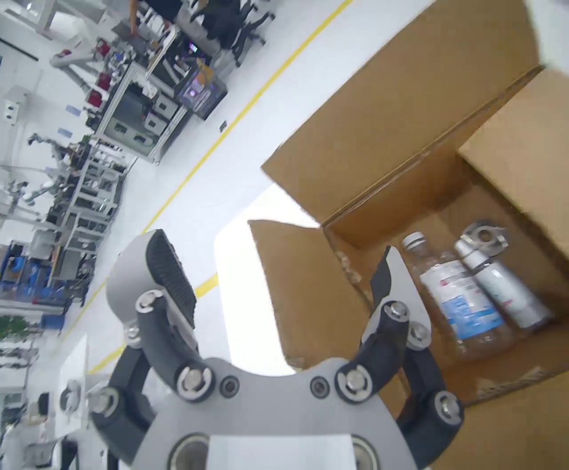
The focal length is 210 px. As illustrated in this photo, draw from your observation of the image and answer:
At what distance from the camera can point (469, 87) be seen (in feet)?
0.647

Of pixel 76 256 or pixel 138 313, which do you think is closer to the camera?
pixel 138 313

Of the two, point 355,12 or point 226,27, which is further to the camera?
point 226,27

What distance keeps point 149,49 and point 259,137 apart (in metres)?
1.926

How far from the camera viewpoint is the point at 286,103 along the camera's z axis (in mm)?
1649

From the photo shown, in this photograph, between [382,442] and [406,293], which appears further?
[406,293]

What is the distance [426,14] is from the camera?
0.164 meters

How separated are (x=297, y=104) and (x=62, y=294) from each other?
17.851ft

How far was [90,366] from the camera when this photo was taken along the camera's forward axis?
2967 mm

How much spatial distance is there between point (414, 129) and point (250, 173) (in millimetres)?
1567

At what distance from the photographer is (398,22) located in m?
1.186

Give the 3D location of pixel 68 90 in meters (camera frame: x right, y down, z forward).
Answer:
(-4.175, -2.907, 3.810)

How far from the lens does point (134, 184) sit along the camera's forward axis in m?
3.762

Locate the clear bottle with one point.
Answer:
(458, 297)

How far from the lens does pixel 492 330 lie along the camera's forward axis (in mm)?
228

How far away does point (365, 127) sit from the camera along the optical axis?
223mm

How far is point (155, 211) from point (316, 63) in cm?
245.9

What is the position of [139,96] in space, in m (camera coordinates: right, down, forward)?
(-1.902, -1.916, 2.779)
